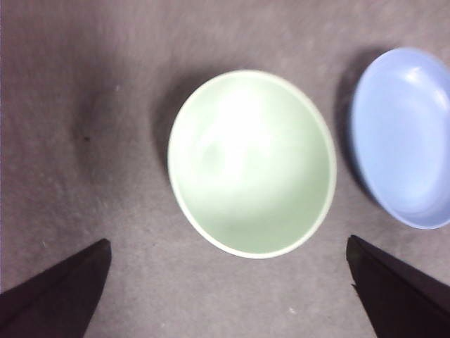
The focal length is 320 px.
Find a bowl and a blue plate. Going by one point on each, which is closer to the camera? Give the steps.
Bowl: pixel (252, 158), depth ≈ 28.4 cm
Blue plate: pixel (401, 107), depth ≈ 36.8 cm
Compare the depths: 28.4 < 36.8
Closer: bowl
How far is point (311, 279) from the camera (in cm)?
30.5
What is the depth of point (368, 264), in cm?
10.3
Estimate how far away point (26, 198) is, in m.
0.220
